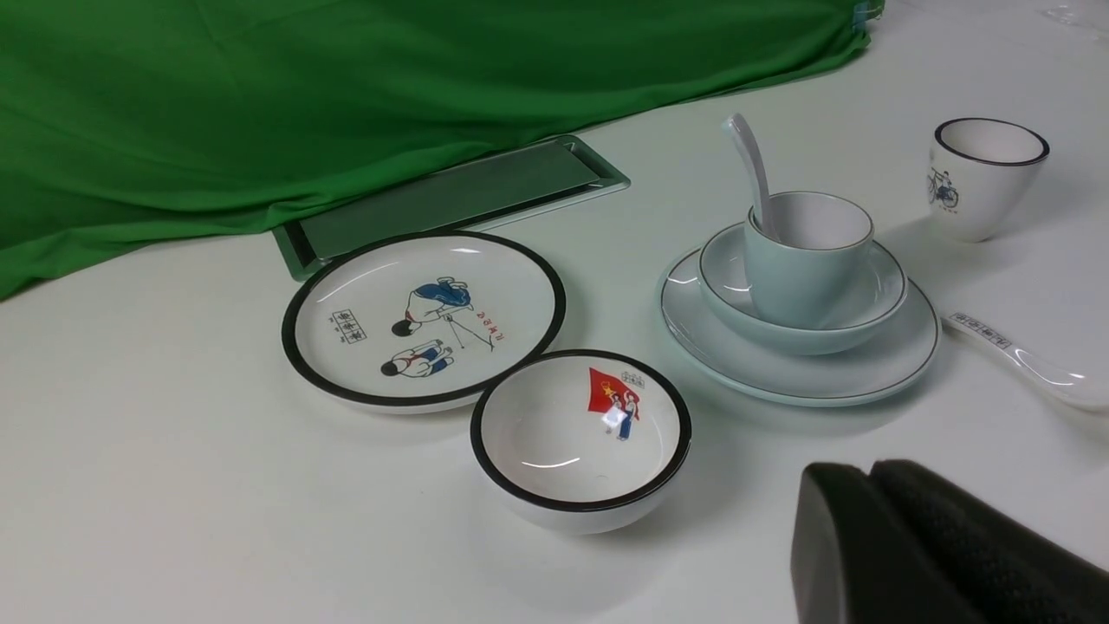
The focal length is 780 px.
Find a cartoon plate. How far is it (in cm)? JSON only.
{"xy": [433, 308], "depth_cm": 56.5}
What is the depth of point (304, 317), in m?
0.543
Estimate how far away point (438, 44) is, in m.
0.686
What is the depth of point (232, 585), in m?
0.405
